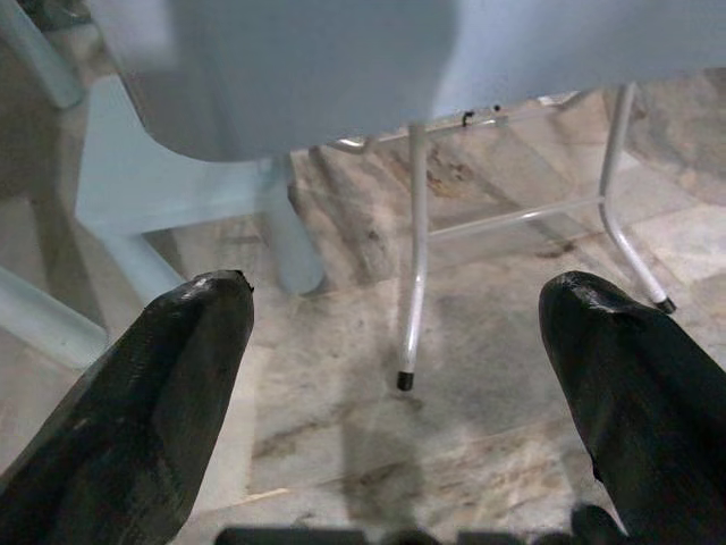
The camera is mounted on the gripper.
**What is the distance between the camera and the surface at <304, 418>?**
In this image, the depth of the surface at <304, 418> is roughly 72.7 cm.

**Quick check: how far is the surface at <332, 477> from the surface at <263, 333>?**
The actual distance between the surface at <332, 477> and the surface at <263, 333> is close to 26.2 cm.

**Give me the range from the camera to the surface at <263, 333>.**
Seen from the camera, the surface at <263, 333> lies at a depth of 78.6 cm.

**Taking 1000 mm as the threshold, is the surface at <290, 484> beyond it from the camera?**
no

